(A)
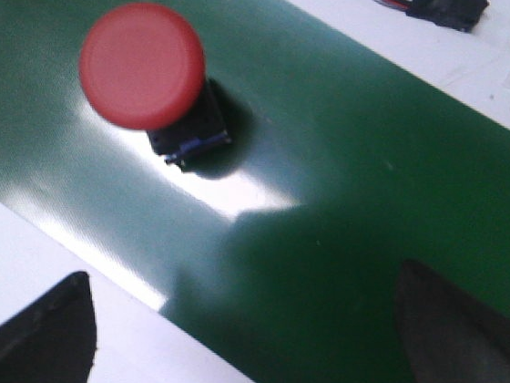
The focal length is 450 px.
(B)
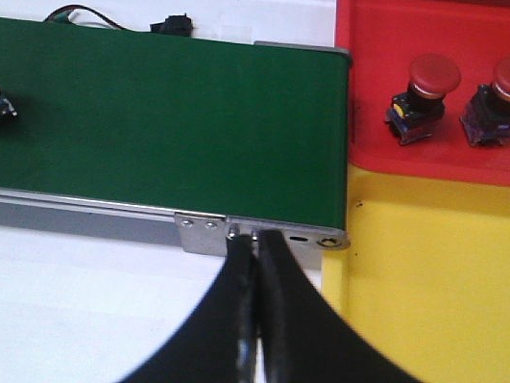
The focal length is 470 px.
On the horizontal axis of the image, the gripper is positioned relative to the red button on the left.
